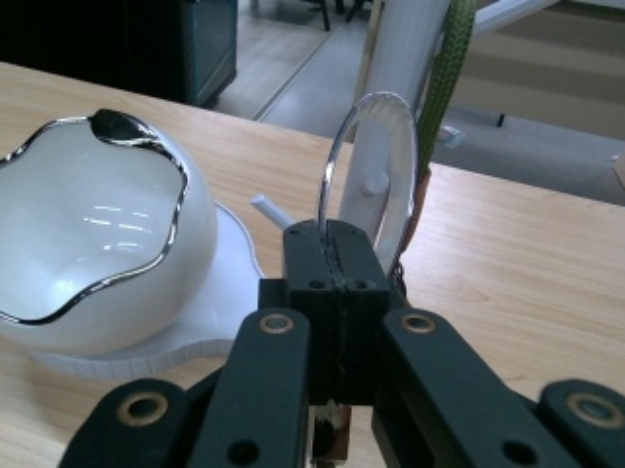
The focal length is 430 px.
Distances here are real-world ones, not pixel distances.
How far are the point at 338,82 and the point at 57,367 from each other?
2244 millimetres

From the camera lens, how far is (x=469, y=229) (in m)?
0.39

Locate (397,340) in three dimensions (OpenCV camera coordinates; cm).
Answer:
(1.4, 1.7, 7.0)

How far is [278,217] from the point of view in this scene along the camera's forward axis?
7.94 inches

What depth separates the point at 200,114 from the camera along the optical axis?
48.5 cm

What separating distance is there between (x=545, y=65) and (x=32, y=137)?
142.4 centimetres

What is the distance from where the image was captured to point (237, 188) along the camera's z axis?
38.7cm

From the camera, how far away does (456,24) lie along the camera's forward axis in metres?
0.13

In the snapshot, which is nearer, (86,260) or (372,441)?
(372,441)

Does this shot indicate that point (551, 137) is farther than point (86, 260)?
Yes

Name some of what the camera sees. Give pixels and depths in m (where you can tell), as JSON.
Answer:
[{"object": "chrome-rimmed bowl", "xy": [71, 242], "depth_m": 0.259}, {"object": "thin metal hoop", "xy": [327, 186]}, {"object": "white post", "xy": [401, 39], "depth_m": 0.139}, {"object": "green cord", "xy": [448, 59]}]

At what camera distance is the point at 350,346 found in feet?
0.27

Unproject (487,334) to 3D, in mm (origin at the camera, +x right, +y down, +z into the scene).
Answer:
(119, 69, 299)

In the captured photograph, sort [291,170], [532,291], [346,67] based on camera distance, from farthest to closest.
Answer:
[346,67] > [291,170] > [532,291]

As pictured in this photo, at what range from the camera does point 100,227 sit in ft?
0.85

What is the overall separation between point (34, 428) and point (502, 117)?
2378 millimetres

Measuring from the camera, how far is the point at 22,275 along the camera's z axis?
240mm

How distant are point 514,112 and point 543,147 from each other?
2.494 feet
